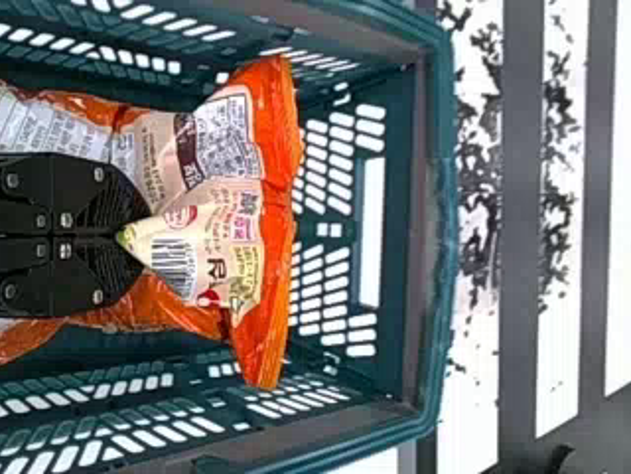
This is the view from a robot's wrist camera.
Please tell me whether pixel 407,421 or pixel 549,388 is farther from the camera.
Pixel 549,388 is further away.
In this picture, how far from the camera is pixel 598,374?
Depth: 2.52 m.
Could you estimate how far pixel 422,111 is from the camera?
I'd say 0.22 m.
